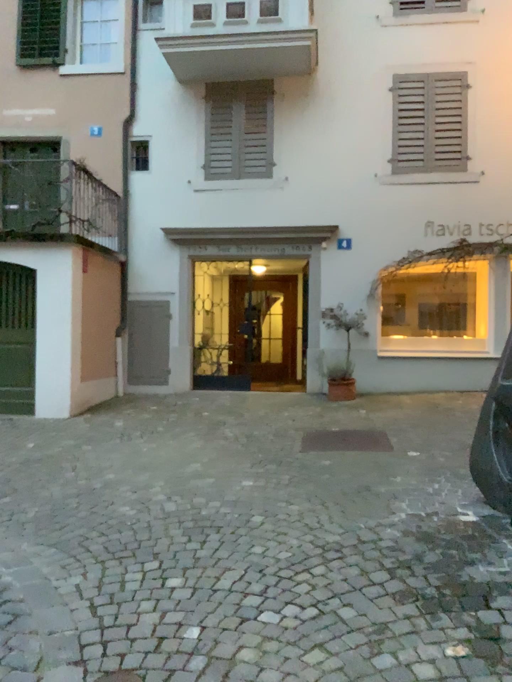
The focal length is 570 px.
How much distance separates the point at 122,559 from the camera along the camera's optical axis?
124 inches

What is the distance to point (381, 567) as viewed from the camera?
282cm

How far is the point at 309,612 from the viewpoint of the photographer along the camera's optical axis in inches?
97.4

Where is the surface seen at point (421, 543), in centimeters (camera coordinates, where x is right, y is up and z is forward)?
(89, -112, 304)

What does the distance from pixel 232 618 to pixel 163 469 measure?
242 centimetres

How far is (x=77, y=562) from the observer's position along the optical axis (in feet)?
10.3

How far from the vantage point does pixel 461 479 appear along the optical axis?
4.05 metres

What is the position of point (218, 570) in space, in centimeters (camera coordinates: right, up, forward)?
(-19, -122, 294)

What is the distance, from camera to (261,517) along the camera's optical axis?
11.9 ft

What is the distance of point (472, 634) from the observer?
223 centimetres

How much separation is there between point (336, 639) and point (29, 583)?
1.62m

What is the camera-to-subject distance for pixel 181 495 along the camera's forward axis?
163 inches

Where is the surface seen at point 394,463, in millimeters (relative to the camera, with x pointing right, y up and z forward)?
(1125, -1047, 4582)

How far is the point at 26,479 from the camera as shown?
181 inches
